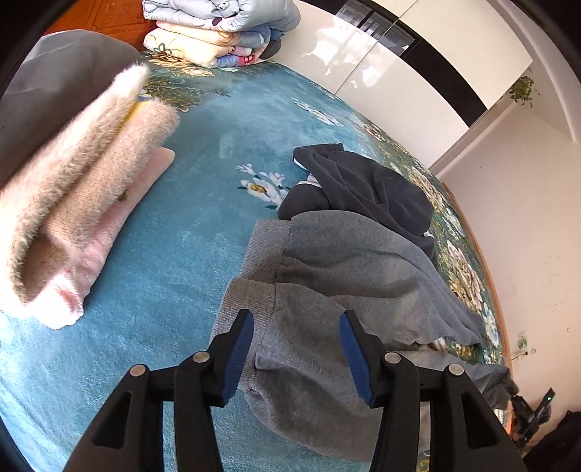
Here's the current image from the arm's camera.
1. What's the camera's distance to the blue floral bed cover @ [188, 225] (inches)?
About 9.5in.
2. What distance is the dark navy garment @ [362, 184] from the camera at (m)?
About 0.393m.
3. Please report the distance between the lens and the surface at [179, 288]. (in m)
About 0.201m.
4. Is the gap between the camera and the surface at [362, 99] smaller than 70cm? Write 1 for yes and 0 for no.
0
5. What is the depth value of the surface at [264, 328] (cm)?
About 17.3cm.
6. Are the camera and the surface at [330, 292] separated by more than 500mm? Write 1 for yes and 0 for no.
0
